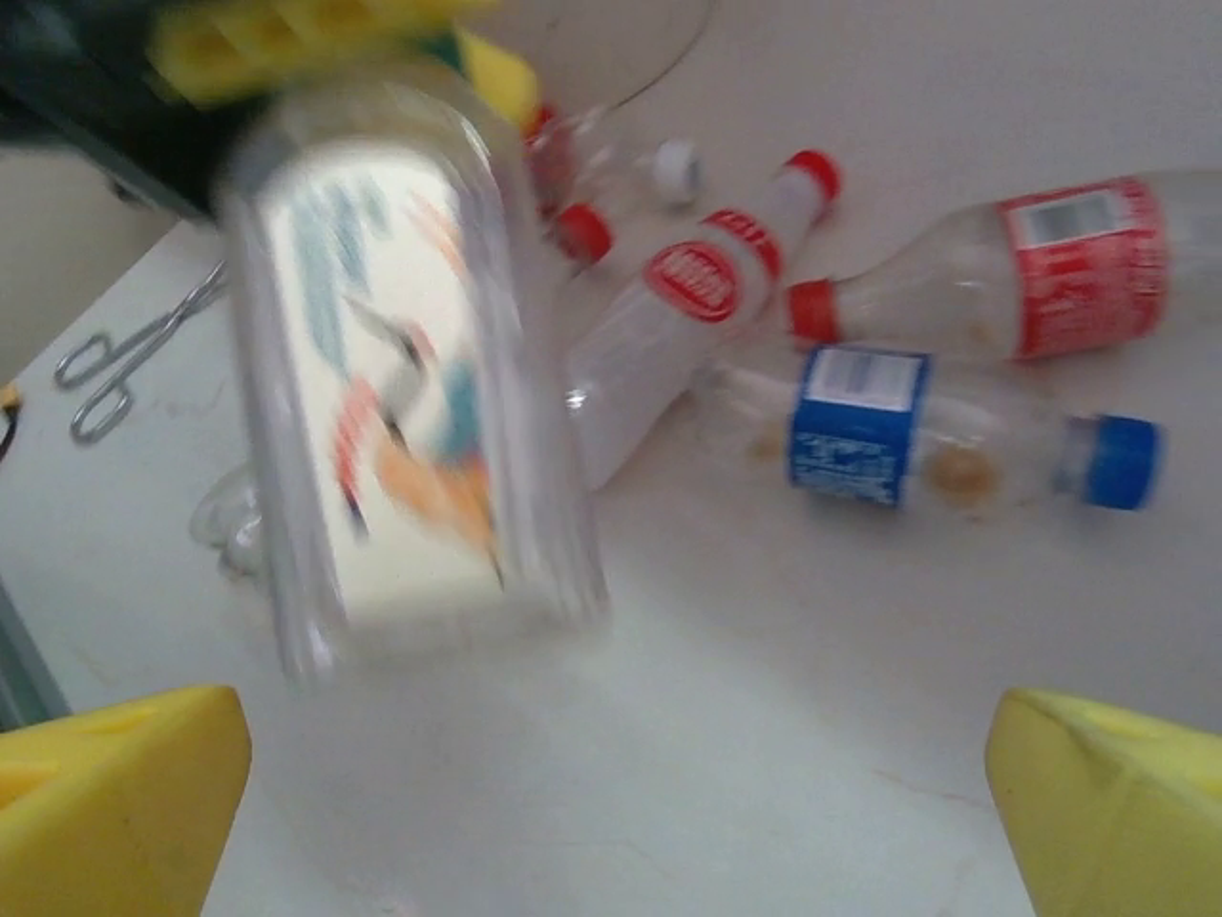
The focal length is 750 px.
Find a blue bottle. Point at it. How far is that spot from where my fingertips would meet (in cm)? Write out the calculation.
Where the fingertips would meet: pixel (618, 727), depth ~ 9.4 cm
Blue bottle: pixel (898, 449), depth ~ 25.0 cm
Forward = object depth - fingertip depth = 25.0 - 9.4 = 15.6 cm
Right of the fingertips ~ 9.6 cm
Down from the fingertips ~ -3.7 cm
Straight-line distance = sqrt(forward**2 + right**2 + down**2) = sqrt(15.6**2 + 9.6**2 + (-3.7)**2) = 18.7 cm
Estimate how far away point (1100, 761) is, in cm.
7.4
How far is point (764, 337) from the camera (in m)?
0.294
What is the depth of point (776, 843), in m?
0.251
